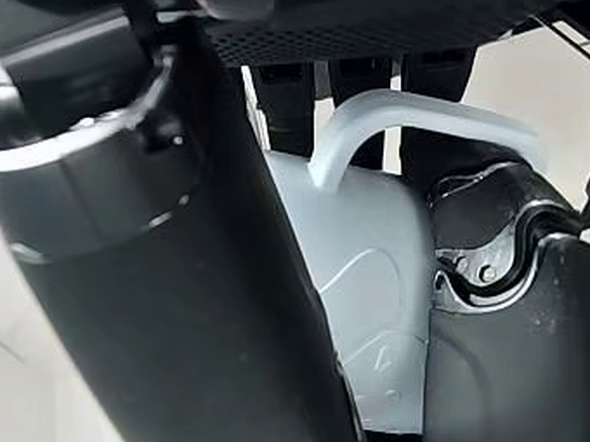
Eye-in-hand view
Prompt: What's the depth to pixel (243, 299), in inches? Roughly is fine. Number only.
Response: 3

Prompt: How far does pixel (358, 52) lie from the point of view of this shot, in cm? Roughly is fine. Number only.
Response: 10

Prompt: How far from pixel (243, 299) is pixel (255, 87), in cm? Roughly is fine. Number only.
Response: 8

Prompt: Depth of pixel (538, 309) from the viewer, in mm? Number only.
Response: 123

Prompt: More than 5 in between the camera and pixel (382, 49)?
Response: No

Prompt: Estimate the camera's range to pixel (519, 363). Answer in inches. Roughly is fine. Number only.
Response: 5

